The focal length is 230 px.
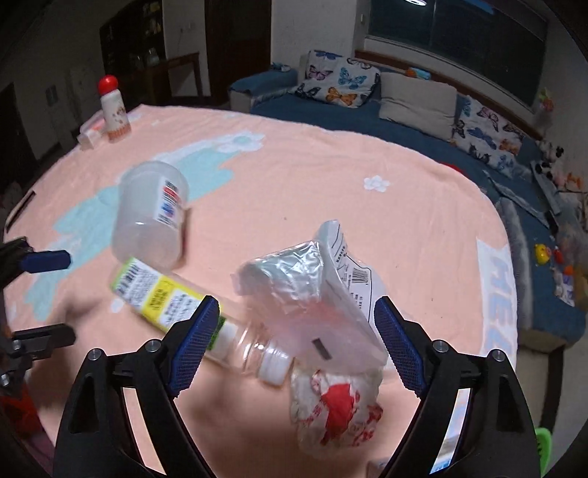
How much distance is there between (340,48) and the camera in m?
1.415

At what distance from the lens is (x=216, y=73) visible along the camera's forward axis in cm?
206.8

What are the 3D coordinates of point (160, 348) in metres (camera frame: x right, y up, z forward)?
(-0.049, -0.040, 0.066)

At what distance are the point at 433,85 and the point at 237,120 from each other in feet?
5.290

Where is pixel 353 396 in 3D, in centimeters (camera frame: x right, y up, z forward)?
(3.5, -9.2, 10.7)

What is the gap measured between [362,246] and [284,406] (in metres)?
0.179

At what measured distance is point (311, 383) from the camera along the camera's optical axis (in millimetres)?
124

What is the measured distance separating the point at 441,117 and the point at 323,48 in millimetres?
1146

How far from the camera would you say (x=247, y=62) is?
1871 millimetres

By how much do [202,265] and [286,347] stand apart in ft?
0.453

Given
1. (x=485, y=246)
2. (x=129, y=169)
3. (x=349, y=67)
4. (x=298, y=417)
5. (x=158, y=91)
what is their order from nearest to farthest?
(x=298, y=417), (x=485, y=246), (x=129, y=169), (x=349, y=67), (x=158, y=91)

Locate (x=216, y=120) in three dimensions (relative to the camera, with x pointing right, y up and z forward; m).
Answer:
(-0.183, 0.278, 0.462)

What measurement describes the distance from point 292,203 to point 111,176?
381 millimetres

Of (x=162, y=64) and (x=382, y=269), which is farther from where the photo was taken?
(x=162, y=64)

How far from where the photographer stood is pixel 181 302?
0.457ft

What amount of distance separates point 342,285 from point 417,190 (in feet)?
0.917

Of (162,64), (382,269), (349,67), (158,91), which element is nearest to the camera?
(382,269)

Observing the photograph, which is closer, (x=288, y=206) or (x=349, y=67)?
(x=288, y=206)

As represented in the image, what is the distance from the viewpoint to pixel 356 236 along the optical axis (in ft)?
0.831

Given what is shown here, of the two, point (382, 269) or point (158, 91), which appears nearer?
point (382, 269)

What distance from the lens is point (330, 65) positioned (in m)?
1.367

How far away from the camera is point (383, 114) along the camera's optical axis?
140.3cm

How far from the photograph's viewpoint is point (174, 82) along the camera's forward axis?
224.5 cm
